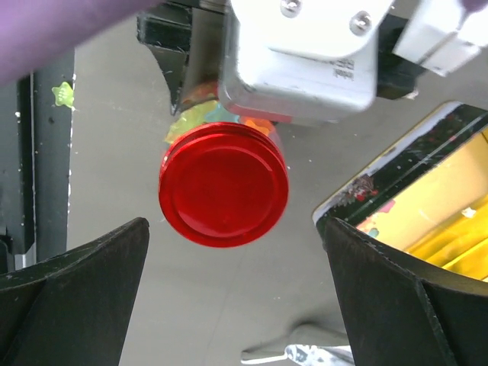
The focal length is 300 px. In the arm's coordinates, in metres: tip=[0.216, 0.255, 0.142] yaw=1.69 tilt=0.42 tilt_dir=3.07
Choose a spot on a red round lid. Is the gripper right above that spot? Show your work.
Red round lid: at (224, 179)
Where the gripper would land: (235, 221)
Error right in the image ≈ -0.005 m
Error up in the image ≈ 0.023 m
Image right, in the arm's axes = (cos(yaw), sin(yaw)) = (cos(1.69), sin(1.69)) = (-0.119, 0.993)
Image up, in the arm's axes = (-sin(yaw), cos(yaw)) = (-0.993, -0.119)
Move = error right · image right + error up · image up = -0.005 · (-0.119, 0.993) + 0.023 · (-0.993, -0.119) = (-0.022, -0.008) m
Target = tip + move = (0.216, 0.255) + (-0.022, -0.008) = (0.194, 0.247) m
Length of the move = √((-0.022)² + (-0.008)²) = 0.023 m
Lined up (within 0.02 m)? 0.023 ≥ 0.02, so no
